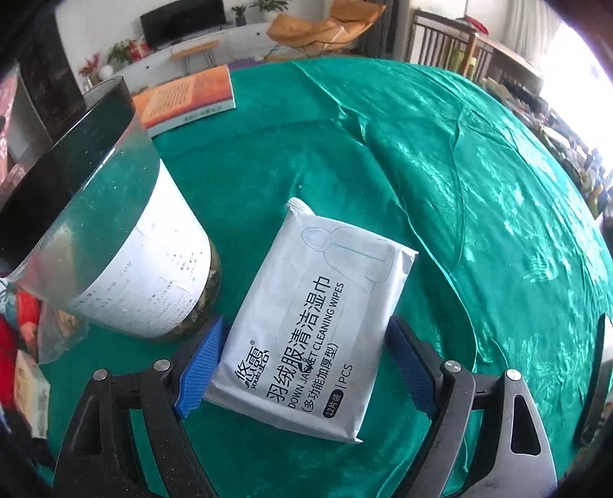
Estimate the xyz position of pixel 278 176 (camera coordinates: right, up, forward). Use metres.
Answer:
(-0.018, 0.058, 0.171)

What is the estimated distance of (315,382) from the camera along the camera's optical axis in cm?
9.2

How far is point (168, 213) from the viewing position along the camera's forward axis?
0.07m

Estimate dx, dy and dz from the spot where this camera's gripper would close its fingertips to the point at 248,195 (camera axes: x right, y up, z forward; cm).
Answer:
(-4.0, 7.8, 3.3)

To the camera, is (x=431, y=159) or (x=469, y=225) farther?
(x=431, y=159)

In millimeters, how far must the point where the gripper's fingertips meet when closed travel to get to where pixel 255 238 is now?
58

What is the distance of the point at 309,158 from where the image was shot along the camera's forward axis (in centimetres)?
17.9

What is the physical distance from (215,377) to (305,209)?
0.341ft

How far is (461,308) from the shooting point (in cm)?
11.0

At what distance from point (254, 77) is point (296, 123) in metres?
0.17

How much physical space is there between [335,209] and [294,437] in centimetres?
13.8

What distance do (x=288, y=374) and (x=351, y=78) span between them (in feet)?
1.20

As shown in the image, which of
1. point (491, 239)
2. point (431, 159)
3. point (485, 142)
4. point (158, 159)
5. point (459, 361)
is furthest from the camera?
point (485, 142)

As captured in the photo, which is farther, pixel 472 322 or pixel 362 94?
pixel 362 94

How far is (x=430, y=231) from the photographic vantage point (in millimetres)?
143

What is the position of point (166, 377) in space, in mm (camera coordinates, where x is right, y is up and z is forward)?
(-46, -42, 62)

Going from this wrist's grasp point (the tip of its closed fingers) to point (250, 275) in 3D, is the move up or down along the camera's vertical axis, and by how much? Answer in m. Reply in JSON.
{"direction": "up", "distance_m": 0.024}

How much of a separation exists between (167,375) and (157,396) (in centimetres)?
1.1

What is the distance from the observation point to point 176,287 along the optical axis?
87 millimetres

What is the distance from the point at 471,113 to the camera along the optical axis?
9.55 inches

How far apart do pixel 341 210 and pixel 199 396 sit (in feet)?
0.44

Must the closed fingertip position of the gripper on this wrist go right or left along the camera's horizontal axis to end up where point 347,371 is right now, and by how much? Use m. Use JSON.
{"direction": "right", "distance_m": 0.018}

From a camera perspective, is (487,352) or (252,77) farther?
(252,77)

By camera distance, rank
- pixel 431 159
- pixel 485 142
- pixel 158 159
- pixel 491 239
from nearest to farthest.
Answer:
1. pixel 158 159
2. pixel 491 239
3. pixel 431 159
4. pixel 485 142

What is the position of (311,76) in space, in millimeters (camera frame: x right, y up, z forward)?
(12, 258, 274)

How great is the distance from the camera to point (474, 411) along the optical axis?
8.7 centimetres

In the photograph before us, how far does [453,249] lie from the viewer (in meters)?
0.14
